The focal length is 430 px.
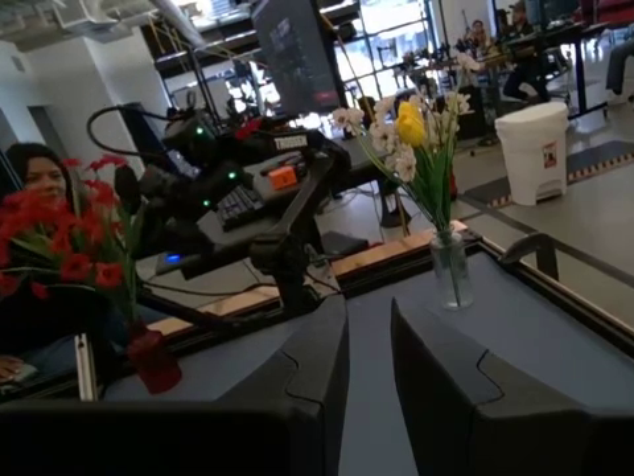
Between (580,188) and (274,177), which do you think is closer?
(274,177)

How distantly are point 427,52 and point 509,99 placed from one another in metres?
1.062

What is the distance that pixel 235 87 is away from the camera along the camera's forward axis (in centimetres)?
500.2

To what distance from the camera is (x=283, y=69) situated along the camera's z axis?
4.527 ft

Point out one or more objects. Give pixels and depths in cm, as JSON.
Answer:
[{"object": "small red vase", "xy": [153, 360], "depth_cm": 69.7}, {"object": "yellow bud", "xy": [411, 126], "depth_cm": 52.6}]

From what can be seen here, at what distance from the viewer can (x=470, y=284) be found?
2.228 feet

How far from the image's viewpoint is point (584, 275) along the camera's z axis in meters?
2.100

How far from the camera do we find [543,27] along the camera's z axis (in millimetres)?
4154

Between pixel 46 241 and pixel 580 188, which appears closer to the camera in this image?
pixel 46 241

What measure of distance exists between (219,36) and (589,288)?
483.8 cm

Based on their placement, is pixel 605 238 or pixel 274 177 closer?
pixel 274 177

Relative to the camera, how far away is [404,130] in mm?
525

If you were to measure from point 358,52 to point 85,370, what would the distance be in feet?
15.158

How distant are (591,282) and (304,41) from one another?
1784mm

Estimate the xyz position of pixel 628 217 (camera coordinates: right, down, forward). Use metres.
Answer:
(1.851, -0.122, 2.470)

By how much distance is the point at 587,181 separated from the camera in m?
3.088

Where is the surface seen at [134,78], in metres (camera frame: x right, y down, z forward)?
(-2.244, -1.956, 5.333)

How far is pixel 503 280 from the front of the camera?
2.313 feet
